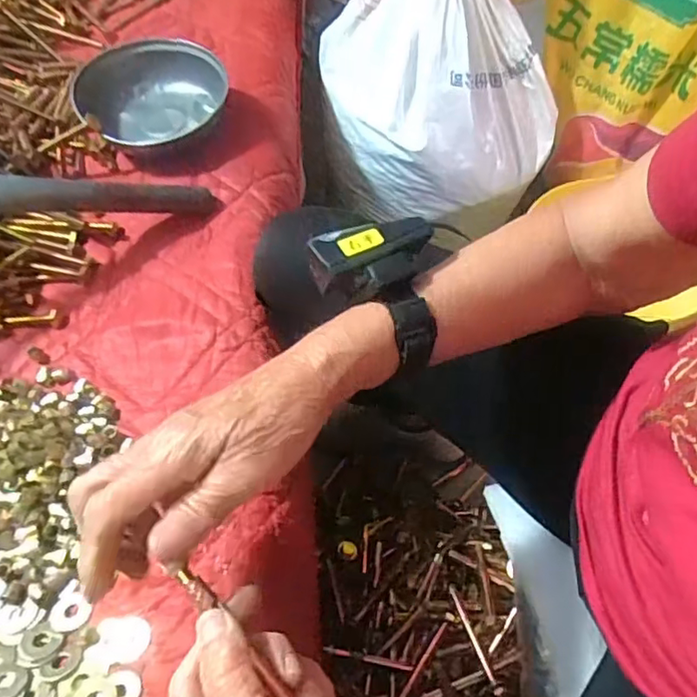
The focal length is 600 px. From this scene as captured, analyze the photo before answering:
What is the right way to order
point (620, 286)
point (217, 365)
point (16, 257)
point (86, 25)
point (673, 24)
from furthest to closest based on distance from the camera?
point (86, 25)
point (673, 24)
point (16, 257)
point (217, 365)
point (620, 286)

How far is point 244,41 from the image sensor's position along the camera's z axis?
2.402 feet

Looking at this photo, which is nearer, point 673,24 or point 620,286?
point 620,286

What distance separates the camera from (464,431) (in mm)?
499

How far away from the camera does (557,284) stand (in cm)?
36.4

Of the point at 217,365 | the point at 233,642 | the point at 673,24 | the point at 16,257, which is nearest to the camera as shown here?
the point at 233,642

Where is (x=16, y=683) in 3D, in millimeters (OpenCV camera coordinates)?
(-175, 181, 353)

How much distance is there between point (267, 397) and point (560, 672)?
1.077 feet

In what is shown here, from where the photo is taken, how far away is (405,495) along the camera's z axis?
80.5 cm

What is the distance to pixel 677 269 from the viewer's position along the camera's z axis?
32.8 centimetres

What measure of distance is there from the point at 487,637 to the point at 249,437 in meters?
0.381

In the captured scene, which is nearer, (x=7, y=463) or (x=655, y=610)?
(x=655, y=610)

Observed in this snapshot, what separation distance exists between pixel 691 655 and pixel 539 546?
0.193 m

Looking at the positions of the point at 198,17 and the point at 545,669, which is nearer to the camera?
the point at 545,669

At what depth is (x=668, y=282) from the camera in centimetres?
34.5

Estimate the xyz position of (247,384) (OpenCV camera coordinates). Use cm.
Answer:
(-4.7, 1.8, 30.7)

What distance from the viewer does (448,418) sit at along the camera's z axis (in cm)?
49.8

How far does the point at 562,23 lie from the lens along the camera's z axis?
0.792 m

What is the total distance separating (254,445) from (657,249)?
24.0cm

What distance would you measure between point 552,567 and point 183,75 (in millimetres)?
589

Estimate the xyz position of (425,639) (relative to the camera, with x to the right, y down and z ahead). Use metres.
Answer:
(0.075, 0.268, 0.548)

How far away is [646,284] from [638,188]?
69 millimetres

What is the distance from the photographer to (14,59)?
0.699 m
